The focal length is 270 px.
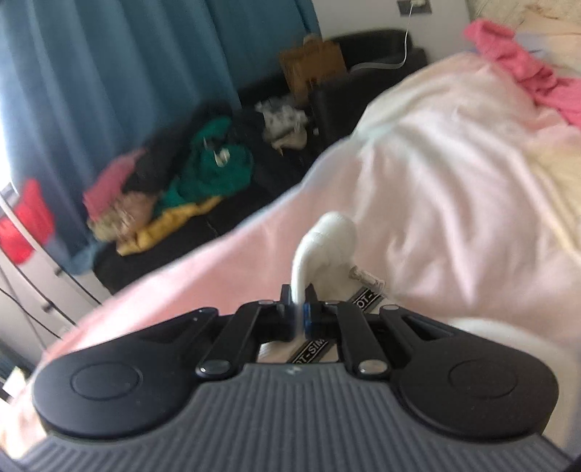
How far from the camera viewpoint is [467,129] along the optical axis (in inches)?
11.10

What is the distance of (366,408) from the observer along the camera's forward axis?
0.146ft

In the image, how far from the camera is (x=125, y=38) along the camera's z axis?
78.9 centimetres

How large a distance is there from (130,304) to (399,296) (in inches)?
9.49

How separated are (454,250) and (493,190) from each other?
0.091m

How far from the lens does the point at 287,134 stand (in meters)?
0.901

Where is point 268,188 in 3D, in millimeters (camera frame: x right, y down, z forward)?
(-84, -119, 778)

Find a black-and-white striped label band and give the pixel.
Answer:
[315,344]

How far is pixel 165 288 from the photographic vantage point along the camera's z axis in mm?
215

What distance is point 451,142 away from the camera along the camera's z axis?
27.9cm

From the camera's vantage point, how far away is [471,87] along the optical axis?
1.048ft

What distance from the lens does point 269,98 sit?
50.78 inches

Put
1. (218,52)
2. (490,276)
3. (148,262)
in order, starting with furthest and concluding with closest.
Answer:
(218,52)
(148,262)
(490,276)

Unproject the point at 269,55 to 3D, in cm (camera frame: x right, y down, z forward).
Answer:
(-14.8, -93.3, 123.1)

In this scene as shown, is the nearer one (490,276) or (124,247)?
(490,276)

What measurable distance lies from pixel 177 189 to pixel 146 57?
0.723 meters

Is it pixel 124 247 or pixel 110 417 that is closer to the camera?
pixel 110 417

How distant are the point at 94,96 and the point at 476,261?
1.358 metres
